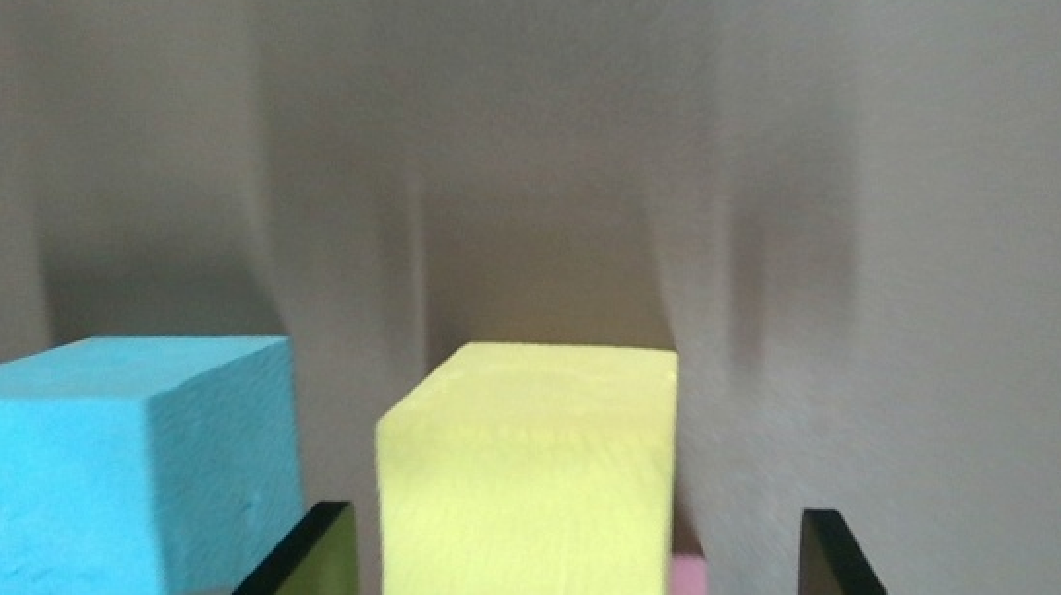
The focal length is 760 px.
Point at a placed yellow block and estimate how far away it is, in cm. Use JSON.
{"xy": [528, 457], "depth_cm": 13.6}
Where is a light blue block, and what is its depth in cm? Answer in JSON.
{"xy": [150, 469], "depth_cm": 16.1}
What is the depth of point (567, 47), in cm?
19.9
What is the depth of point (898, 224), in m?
0.200
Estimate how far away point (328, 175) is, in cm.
20.9
